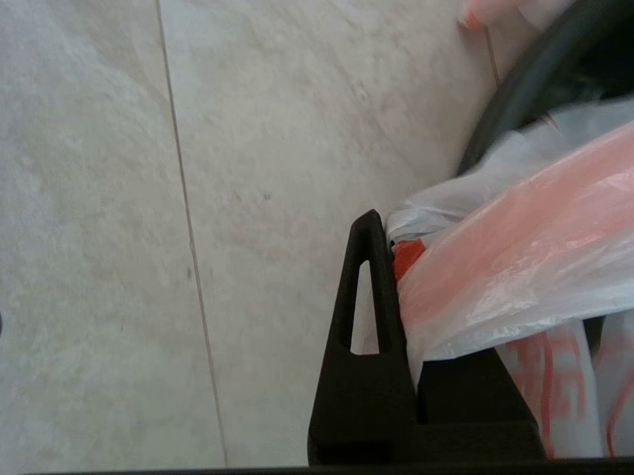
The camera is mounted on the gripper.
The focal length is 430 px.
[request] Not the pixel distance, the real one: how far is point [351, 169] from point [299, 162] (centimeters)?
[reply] 4.8cm.
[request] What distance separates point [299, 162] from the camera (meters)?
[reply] 0.401m.
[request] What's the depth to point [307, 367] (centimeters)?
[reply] 38.4cm.
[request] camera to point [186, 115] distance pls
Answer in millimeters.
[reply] 418mm.
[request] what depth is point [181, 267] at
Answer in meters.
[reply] 0.407m.
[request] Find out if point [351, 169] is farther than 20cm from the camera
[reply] Yes.
